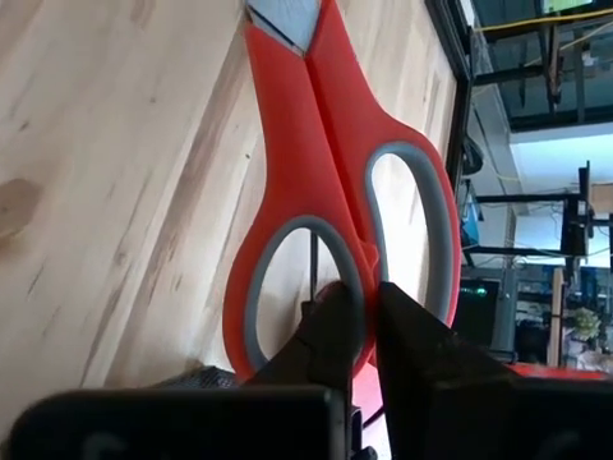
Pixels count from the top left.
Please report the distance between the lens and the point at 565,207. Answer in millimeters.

It's about 3012 millimeters away.

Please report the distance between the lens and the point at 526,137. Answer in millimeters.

It's about 4938 millimeters away.

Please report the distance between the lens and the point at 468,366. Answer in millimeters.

It's about 63 millimeters away.

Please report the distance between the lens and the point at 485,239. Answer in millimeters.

It's about 3634 millimeters away.

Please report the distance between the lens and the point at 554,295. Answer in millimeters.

It's about 2808 millimeters away.

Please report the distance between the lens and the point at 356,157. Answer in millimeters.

It's about 107 millimeters away.

